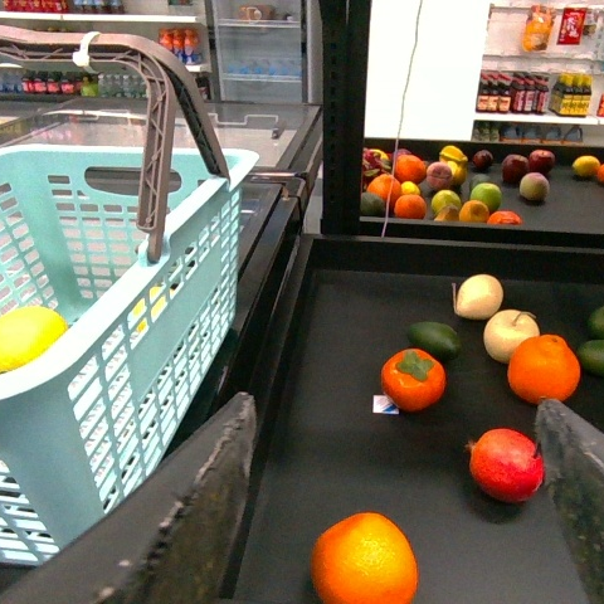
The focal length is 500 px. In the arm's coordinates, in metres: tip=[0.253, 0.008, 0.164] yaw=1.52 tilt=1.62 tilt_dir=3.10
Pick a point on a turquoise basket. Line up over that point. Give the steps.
Turquoise basket: at (136, 364)
Where the gripper would land: below the picture
Error right in the picture ≈ -0.138 m
Error up in the picture ≈ 0.181 m
Picture right, in the arm's axes = (cos(yaw), sin(yaw)) = (cos(1.52), sin(1.52)) = (0.051, 0.999)
Picture up, in the arm's axes = (-sin(yaw), cos(yaw)) = (-0.999, 0.051)
Move = error right × picture right + error up × picture up = -0.138 × (0.051, 0.999) + 0.181 × (-0.999, 0.051) = (-0.188, -0.129) m
Goal = tip + move = (0.253, 0.008) + (-0.188, -0.129) = (0.065, -0.121) m
Distance to move = √((-0.188)² + (-0.129)²) = 0.228 m
Lined up already (within 0.02 m)? 0.228 ≥ 0.02, so no
